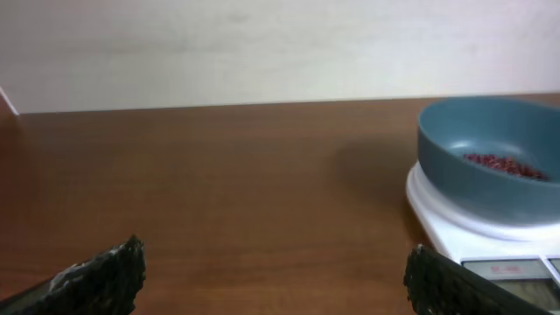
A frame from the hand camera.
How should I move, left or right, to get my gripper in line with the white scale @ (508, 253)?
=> I'd say right.
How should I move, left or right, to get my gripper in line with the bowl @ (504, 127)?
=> I'd say right.
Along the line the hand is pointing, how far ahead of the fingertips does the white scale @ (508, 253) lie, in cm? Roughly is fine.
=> 11 cm from the fingertips.
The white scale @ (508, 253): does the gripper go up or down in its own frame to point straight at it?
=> The gripper should go down.
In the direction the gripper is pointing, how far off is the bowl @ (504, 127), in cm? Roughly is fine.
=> Estimated 24 cm.
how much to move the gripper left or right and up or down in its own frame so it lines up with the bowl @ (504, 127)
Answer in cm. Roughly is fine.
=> Shift 26 cm to the right and 4 cm down.
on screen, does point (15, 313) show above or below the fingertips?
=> In the picture, point (15, 313) is below the fingertips.
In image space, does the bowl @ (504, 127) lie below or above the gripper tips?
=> The bowl @ (504, 127) appears above the gripper tips in the photo.
